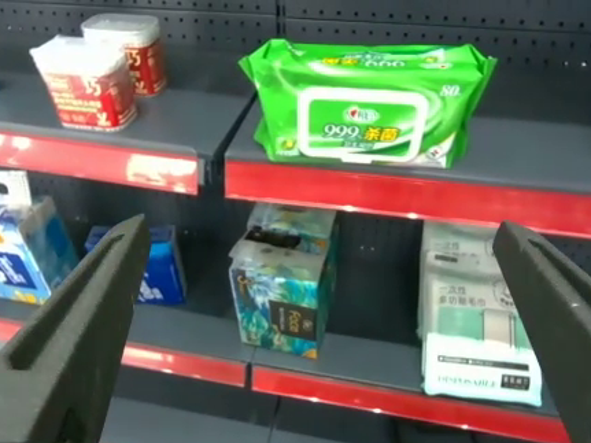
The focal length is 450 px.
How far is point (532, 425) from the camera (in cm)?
68.2
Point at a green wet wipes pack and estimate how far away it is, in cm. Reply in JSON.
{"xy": [368, 102], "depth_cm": 40.0}
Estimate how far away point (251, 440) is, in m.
0.976
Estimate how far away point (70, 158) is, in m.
0.491
